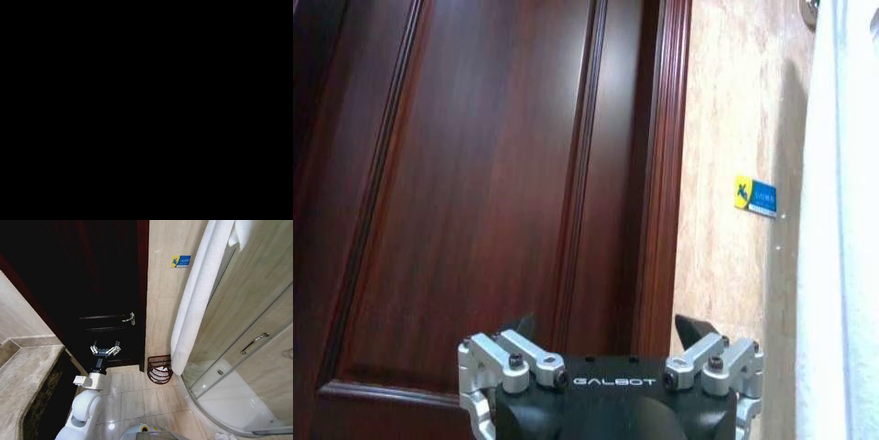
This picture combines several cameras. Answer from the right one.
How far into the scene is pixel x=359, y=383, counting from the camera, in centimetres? Its depth is about 55.7 cm.
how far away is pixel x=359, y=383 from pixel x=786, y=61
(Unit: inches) Around 45.4 in.
